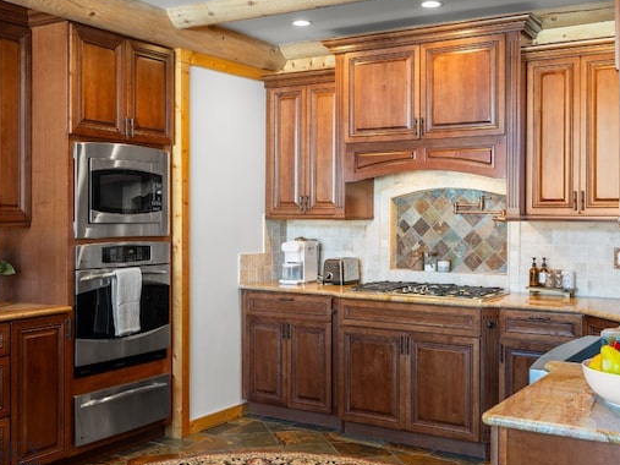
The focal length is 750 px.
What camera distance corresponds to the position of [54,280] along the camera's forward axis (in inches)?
168

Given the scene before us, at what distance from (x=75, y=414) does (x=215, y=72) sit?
2.50 meters

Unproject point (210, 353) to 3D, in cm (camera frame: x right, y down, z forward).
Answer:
(-70, 85, 528)

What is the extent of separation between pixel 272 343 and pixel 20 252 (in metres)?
1.89

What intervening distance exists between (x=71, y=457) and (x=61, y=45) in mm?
2346

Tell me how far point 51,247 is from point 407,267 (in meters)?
2.59

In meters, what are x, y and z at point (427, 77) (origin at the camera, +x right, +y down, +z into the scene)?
(0.76, -1.00, 4.88)

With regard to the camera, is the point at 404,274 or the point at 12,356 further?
the point at 404,274

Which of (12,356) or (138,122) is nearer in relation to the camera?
(12,356)

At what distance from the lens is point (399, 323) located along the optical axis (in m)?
4.85

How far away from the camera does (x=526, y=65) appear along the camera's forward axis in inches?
183

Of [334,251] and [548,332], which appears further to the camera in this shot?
[334,251]

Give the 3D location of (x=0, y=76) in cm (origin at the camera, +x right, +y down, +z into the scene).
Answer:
(-173, -87, 414)

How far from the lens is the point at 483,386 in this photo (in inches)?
180

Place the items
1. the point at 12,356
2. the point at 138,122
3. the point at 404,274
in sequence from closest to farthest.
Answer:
the point at 12,356
the point at 138,122
the point at 404,274

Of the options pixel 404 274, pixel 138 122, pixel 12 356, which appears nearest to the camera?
pixel 12 356

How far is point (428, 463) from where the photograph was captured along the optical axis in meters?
4.54

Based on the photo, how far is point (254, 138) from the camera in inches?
223

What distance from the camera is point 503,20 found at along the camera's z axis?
457 centimetres

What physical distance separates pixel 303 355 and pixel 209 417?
2.58 feet

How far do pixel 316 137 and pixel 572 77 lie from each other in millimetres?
1836

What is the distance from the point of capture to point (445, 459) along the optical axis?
15.2ft

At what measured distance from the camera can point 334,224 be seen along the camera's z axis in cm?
594
